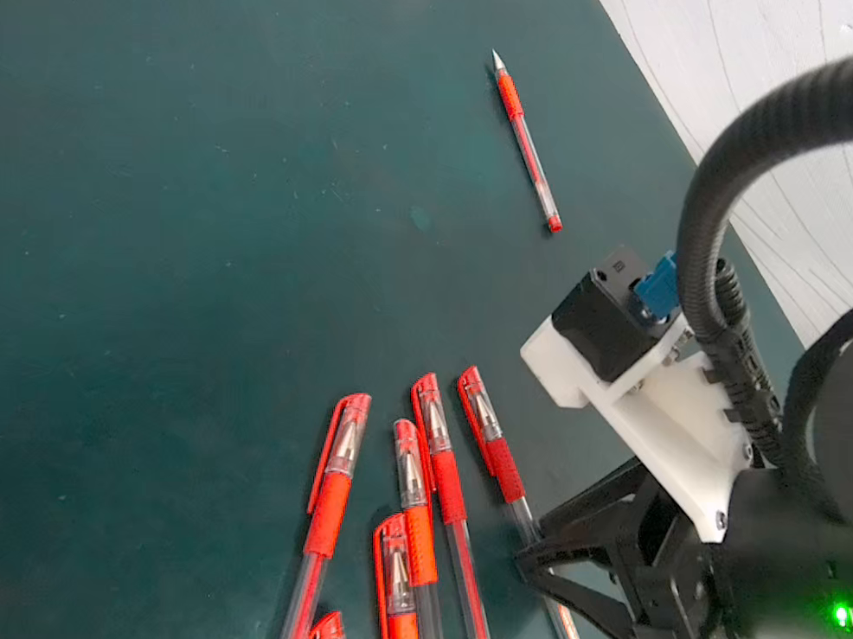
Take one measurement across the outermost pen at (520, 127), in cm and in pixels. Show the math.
Physical span ~ 13.6 cm
Edge pixels: (493, 51), (558, 231)
Span in the image = sqrt((558 - 493)**2 + (231 - 51)**2) = 191 px
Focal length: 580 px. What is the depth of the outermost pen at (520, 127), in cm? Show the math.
Distance from the camera = focal length * physical span / span in the image = 580 * 13.6 / 191 = 41.3 cm
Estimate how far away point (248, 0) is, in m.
0.291
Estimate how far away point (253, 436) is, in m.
0.215
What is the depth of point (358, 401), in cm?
23.9
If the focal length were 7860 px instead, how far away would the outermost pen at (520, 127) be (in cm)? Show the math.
Distance from the camera = focal length * physical span / span in the image = 7860 * 13.6 / 191 = 559.7 cm
